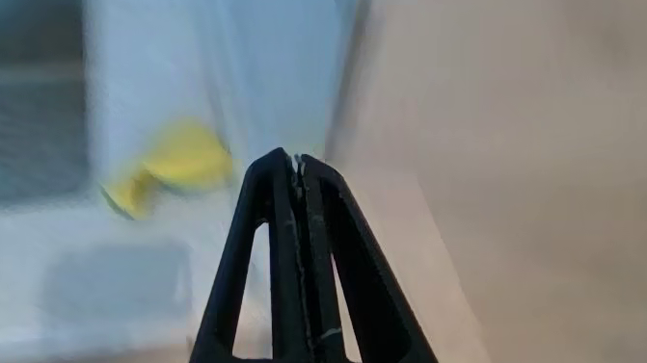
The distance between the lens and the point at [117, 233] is forty-three centimetres.
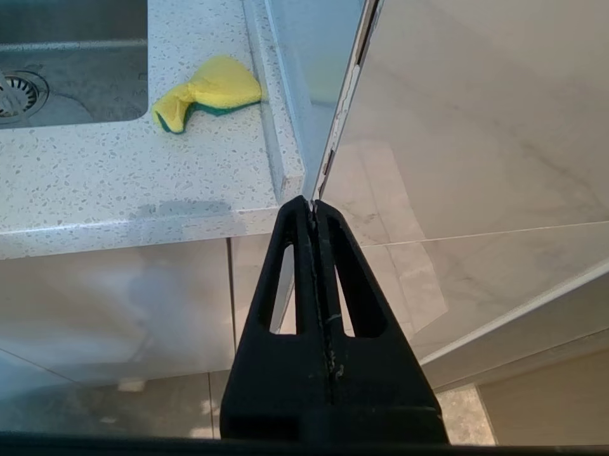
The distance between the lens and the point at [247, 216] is thirty-one centimetres.
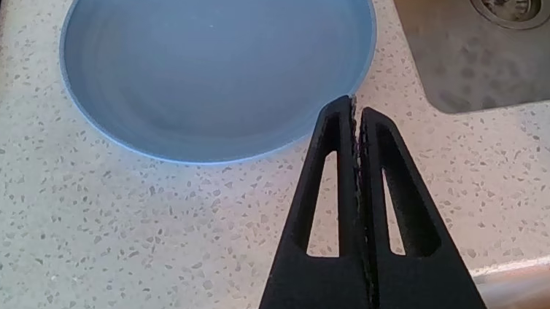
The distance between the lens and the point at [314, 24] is thirty-two centimetres.
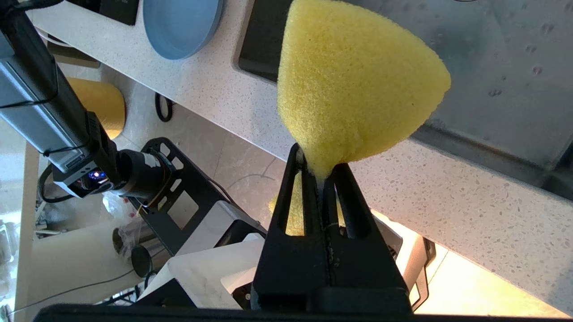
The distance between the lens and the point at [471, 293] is one hundred ten centimetres.
